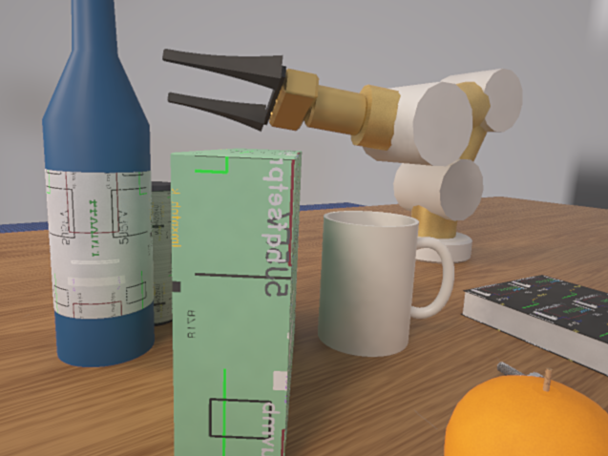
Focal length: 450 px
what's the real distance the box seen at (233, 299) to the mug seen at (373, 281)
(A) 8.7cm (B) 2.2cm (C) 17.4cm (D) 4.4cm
(C) 17.4cm

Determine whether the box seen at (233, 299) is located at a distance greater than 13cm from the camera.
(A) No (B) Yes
(B) Yes

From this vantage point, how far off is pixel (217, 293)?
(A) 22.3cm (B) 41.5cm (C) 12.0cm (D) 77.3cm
(A) 22.3cm

